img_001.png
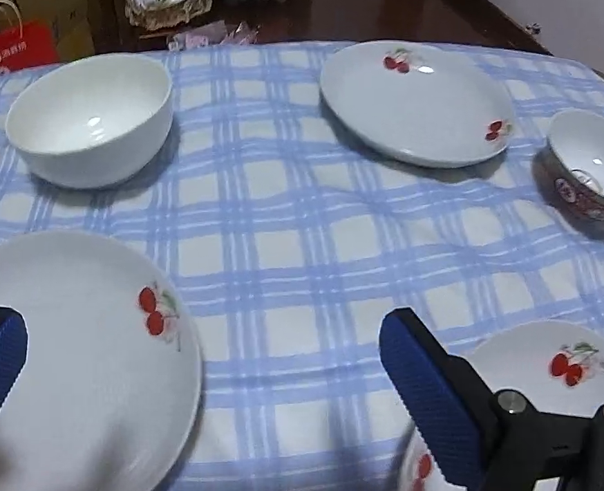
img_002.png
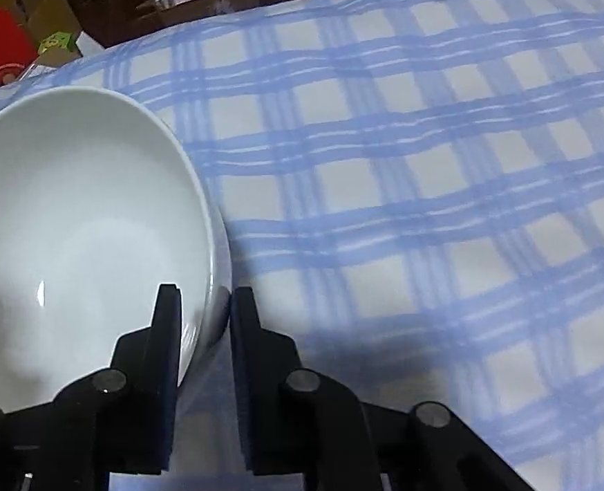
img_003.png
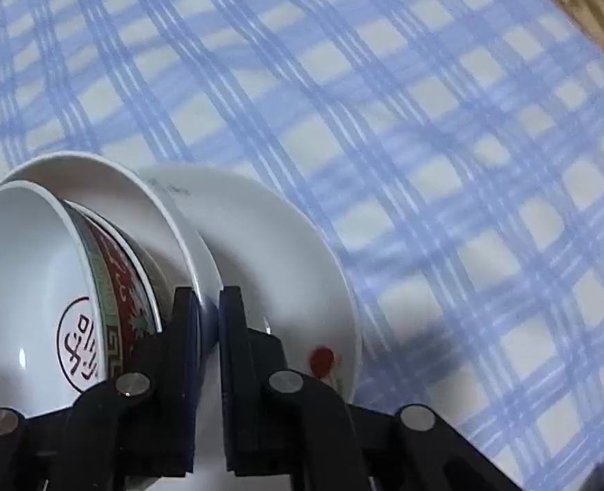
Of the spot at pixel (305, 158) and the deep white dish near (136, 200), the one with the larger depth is the spot at pixel (305, 158).
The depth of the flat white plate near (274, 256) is 209 mm.
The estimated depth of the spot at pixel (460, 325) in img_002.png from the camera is 182 mm.
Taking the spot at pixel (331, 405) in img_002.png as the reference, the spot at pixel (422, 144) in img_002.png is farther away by 148 mm.
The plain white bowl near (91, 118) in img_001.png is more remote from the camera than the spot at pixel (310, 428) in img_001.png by 108 mm.
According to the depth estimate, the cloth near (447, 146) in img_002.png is 224 mm from the camera.
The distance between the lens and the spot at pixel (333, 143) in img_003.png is 239 mm.
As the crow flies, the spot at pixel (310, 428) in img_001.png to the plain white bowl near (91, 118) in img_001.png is 297 mm.
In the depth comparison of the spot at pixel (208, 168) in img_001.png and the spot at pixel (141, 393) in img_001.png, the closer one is the spot at pixel (141, 393) in img_001.png.
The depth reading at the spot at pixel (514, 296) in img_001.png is 261 mm.
